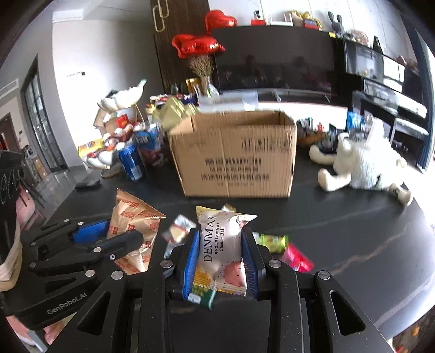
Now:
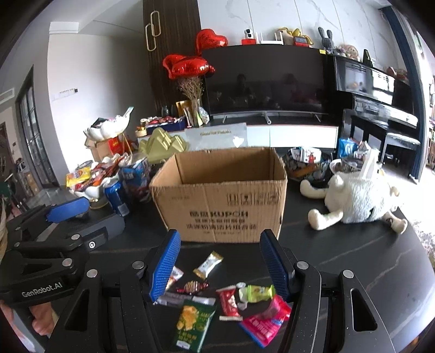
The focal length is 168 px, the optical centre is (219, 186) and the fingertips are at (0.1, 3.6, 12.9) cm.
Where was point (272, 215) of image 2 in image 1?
[284, 164]
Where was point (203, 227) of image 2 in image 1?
[217, 178]
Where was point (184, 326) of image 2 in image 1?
[198, 284]
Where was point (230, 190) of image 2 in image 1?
[245, 134]
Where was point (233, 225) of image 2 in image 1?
[247, 174]
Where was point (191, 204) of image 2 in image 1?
[207, 150]
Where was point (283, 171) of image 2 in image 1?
[293, 123]
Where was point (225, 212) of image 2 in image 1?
[240, 159]
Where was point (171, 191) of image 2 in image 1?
[189, 138]
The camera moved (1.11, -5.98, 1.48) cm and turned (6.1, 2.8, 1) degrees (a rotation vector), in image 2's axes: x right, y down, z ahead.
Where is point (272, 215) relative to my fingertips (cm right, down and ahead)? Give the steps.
Same point in image 1: (284, 164)
Lens distortion: too large to triangulate
Depth ≈ 27.6 cm
Right of the camera ≈ 9.1 cm
Down from the camera ≈ 4.9 cm
Offset = (right, down, depth) − fingertips = (9.1, 4.9, 27.6) − (0.1, 3.6, 12.9) = (9.0, 1.3, 14.7) cm
Would the fingertips close on that exact spot? no
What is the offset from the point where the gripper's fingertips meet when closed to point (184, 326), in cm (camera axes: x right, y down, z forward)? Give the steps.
Same point in image 1: (198, 284)
Lens distortion: too large to triangulate
Depth ≈ 18.3 cm
Right of the camera ≈ -5.3 cm
Down from the camera ≈ 21.2 cm
Offset = (right, down, depth) − fingertips = (-5.3, 21.2, 18.3) − (0.1, 3.6, 12.9) = (-5.4, 17.6, 5.4) cm
Would the fingertips close on that exact spot? no
